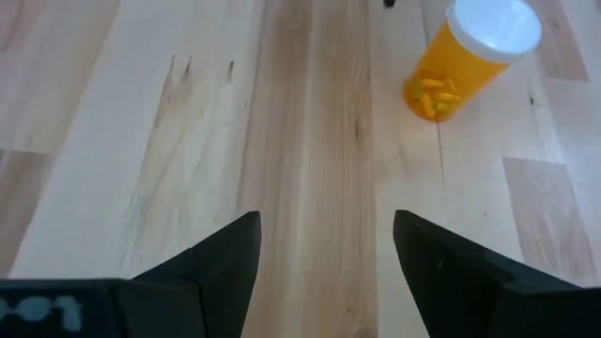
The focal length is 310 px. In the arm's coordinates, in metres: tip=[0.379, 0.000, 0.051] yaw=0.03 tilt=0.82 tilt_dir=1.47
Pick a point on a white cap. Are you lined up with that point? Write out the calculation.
White cap: at (493, 24)
Going straight down, the gripper lands at: (309, 254)
Error right in the image: about 0.079 m
Error up in the image: about 0.095 m
Image right, in the arm's axes = (cos(yaw), sin(yaw)) = (cos(0.03), sin(0.03)) = (1.000, 0.030)
Image up, in the arm's axes = (-sin(yaw), cos(yaw)) = (-0.030, 1.000)
Move = error right * image right + error up * image up = 0.079 * (1.000, 0.030) + 0.095 * (-0.030, 1.000) = (0.076, 0.097) m
Target = tip + move = (0.379, 0.000) + (0.076, 0.097) = (0.455, 0.097) m
Length of the move = sqrt(0.076^2 + 0.097^2) = 0.123 m
Lined up (within 0.02 m)? 0.123 >= 0.02, so no
